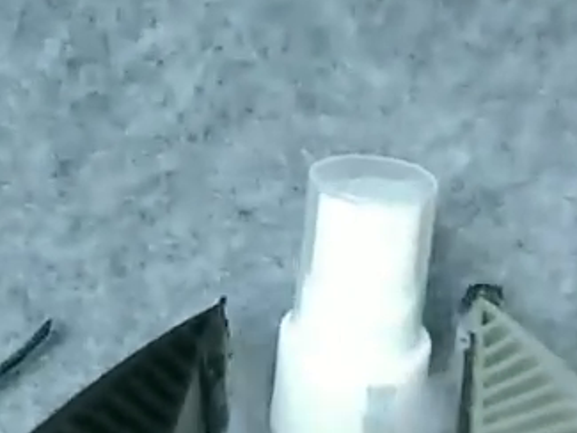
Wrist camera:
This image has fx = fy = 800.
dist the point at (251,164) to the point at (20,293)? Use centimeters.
about 4.4 centimeters
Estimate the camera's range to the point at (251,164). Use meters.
about 0.117 meters
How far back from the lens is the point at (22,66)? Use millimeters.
about 113 millimeters
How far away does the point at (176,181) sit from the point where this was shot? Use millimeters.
about 119 millimeters
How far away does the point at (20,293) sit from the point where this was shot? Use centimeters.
about 12.8 centimeters
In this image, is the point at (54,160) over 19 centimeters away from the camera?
no
